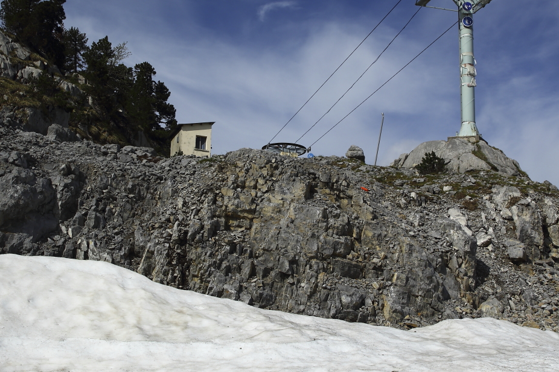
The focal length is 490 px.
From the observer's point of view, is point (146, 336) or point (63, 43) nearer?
point (146, 336)

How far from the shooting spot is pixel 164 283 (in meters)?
16.2

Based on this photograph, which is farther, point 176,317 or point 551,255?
point 551,255

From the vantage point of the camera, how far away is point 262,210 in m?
18.2

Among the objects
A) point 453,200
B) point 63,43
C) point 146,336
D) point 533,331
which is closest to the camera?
point 146,336

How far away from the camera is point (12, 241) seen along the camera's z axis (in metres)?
15.7

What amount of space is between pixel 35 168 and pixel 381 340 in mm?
13107

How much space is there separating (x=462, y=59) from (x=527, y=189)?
672 inches

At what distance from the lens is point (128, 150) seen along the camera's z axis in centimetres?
2203

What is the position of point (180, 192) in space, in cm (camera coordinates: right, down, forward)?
(-373, 19, 1866)

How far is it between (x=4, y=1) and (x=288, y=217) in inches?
2219

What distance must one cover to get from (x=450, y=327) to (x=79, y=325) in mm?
10673

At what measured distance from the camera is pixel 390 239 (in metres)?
18.0

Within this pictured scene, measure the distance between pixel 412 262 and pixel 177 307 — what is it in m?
8.09

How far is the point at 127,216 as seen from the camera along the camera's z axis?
17.8m

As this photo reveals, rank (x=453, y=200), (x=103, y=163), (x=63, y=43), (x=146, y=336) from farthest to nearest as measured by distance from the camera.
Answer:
(x=63, y=43) > (x=453, y=200) > (x=103, y=163) > (x=146, y=336)

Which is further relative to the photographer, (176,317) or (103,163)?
(103,163)

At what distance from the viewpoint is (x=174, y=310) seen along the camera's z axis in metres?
14.4

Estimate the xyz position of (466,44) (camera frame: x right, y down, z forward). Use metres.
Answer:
(14.67, -11.13, 37.82)

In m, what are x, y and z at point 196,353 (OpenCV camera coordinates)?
(-1.99, 4.02, 12.22)

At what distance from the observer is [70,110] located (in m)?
39.7

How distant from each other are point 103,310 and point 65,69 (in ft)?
169

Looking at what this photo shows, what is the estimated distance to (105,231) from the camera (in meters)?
17.2
